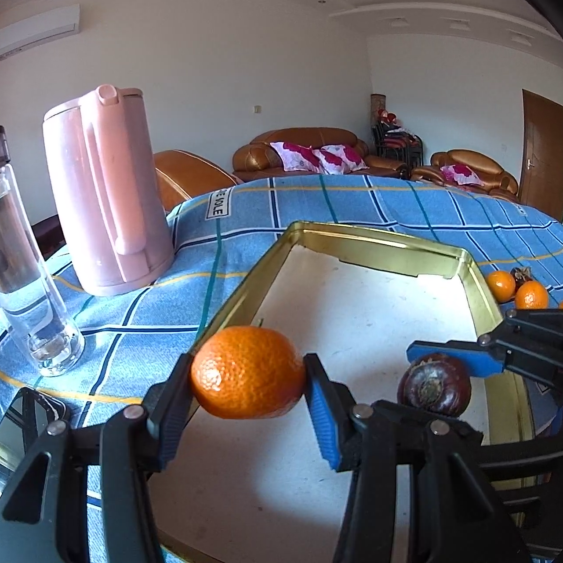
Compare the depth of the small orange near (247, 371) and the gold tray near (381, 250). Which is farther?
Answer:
gold tray
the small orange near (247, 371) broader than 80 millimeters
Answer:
No
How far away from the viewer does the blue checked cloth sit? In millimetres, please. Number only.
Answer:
226
